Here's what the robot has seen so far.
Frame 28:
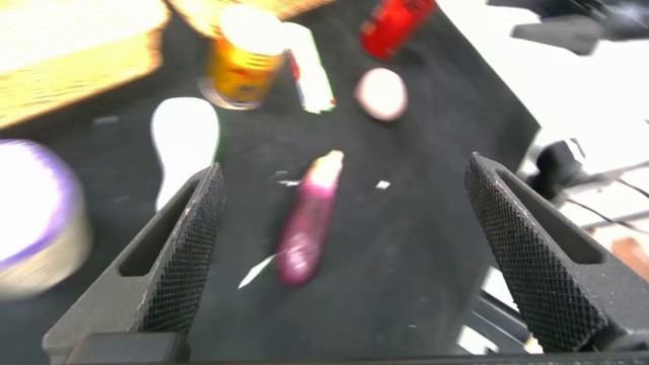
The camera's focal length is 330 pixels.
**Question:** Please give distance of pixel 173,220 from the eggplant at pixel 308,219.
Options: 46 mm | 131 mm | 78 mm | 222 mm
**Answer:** 222 mm

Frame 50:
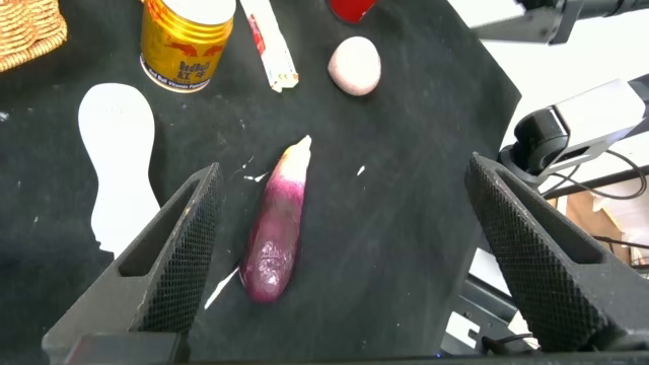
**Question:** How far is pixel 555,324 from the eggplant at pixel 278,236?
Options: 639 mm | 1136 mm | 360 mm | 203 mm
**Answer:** 203 mm

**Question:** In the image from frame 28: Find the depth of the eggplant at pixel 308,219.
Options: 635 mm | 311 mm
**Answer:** 311 mm

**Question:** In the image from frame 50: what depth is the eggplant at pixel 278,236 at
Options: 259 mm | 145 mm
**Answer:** 259 mm

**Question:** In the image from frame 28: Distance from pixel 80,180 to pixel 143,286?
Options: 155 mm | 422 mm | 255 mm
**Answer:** 255 mm

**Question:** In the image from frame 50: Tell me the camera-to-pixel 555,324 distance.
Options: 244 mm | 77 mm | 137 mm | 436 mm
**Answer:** 77 mm

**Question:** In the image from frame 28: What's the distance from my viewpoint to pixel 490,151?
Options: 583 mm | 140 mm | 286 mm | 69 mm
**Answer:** 583 mm

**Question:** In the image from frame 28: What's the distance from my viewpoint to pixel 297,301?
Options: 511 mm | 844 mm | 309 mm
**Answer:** 309 mm

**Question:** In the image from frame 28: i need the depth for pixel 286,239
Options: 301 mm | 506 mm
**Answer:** 301 mm

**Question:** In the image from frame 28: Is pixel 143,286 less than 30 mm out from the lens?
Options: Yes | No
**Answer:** No

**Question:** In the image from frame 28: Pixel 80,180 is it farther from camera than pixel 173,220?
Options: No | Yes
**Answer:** Yes

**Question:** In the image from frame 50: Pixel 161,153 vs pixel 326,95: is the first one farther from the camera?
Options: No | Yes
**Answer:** No

